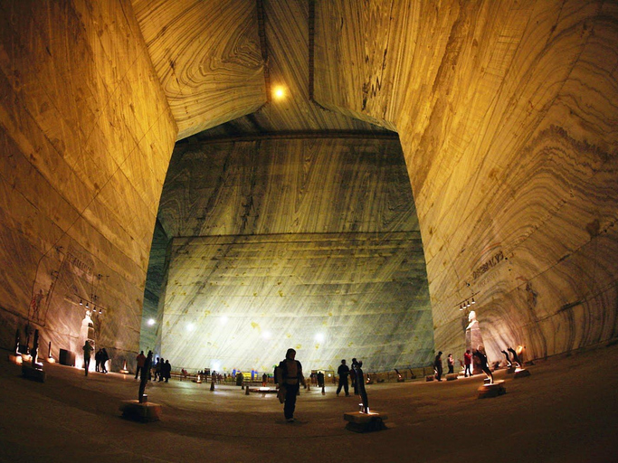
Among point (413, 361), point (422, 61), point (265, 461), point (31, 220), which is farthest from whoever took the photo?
point (413, 361)

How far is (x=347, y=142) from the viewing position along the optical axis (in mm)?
17049

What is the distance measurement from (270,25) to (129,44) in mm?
5136

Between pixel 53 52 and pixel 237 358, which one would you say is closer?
pixel 53 52

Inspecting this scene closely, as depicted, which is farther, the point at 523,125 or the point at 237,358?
the point at 237,358

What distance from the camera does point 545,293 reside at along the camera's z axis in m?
5.75

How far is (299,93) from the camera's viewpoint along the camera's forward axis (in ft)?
48.3

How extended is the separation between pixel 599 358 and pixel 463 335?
476 centimetres

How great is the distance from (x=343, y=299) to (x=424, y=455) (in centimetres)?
1429

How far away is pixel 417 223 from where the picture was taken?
58.4ft

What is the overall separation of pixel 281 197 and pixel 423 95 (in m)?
8.97

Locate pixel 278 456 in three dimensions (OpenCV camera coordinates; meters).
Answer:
(-0.21, 1.52, 2.71)

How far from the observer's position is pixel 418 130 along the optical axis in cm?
1026

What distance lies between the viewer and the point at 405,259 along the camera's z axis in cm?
1736

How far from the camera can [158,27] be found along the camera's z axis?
9472mm

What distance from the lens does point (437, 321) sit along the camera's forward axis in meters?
10.2

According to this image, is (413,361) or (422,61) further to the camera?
(413,361)

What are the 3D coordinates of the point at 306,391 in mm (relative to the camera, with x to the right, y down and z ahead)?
(-75, 4177, 10541)

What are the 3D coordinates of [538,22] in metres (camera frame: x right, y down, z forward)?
(3.01, -2.75, 5.37)

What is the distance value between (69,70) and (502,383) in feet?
25.9

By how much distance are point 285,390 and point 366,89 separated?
9.77 m

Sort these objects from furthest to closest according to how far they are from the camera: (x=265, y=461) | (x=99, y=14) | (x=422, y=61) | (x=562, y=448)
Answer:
(x=422, y=61)
(x=99, y=14)
(x=265, y=461)
(x=562, y=448)

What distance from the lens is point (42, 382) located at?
4.08 m
